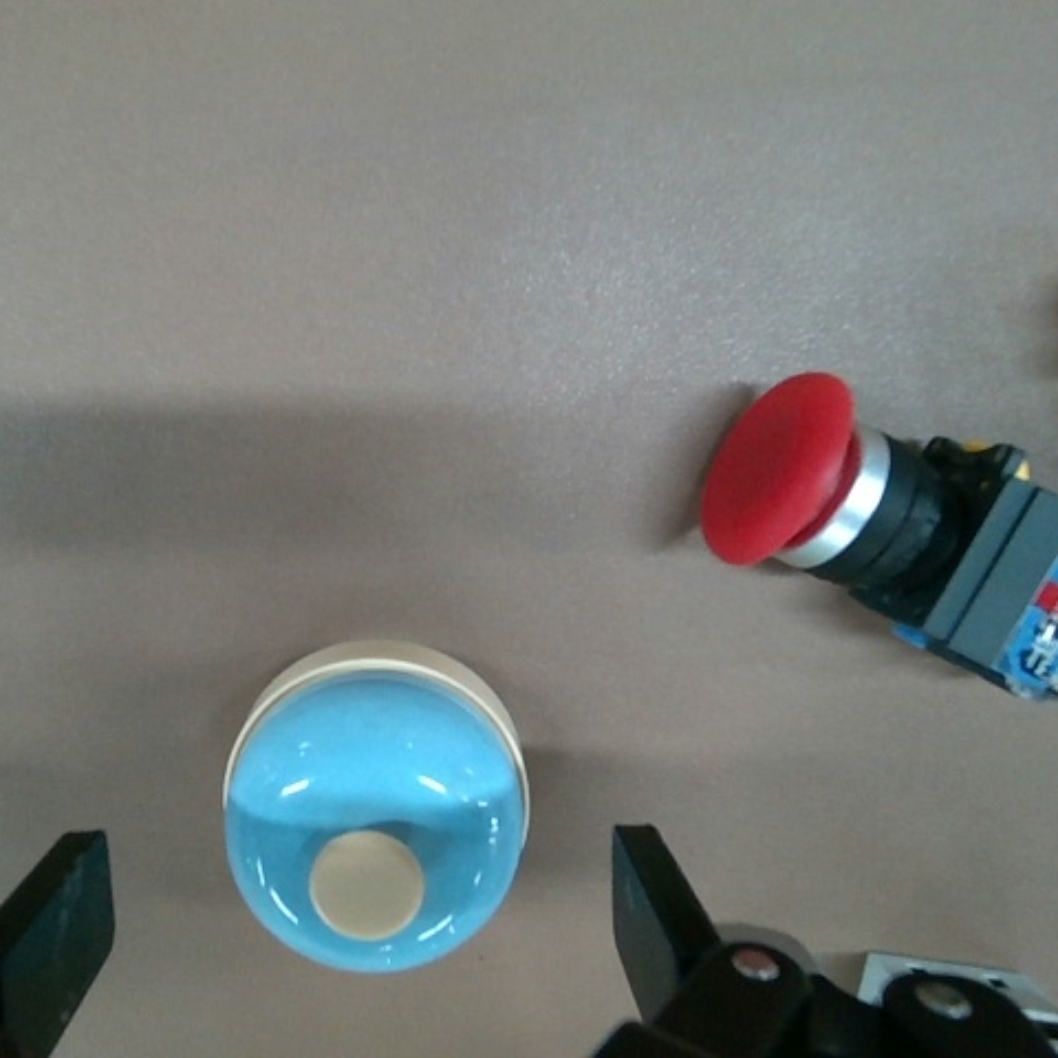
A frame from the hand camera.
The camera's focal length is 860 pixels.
what is distance of the red mushroom button to the camera -> 5.7 in
How far is it from the bell located at [375, 834] over to the red mushroom button located at [812, 474]? -> 3.8 in
I'm about to grab the bell. How wide is it? -> 2.2 in
